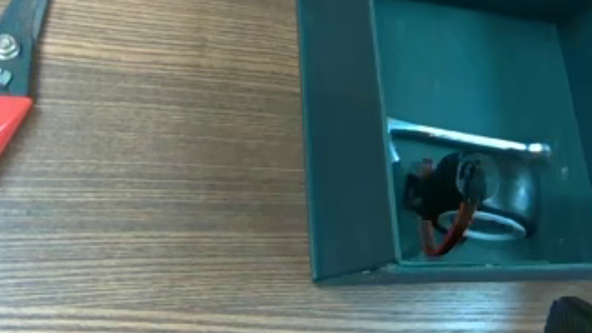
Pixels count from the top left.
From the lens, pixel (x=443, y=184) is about 30 cm away.
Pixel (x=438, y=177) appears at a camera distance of 31 cm.
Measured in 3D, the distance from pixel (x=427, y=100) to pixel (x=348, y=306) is 13 cm.
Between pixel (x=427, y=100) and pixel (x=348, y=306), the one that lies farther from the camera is pixel (x=427, y=100).
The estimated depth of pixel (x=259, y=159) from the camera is 31 cm.
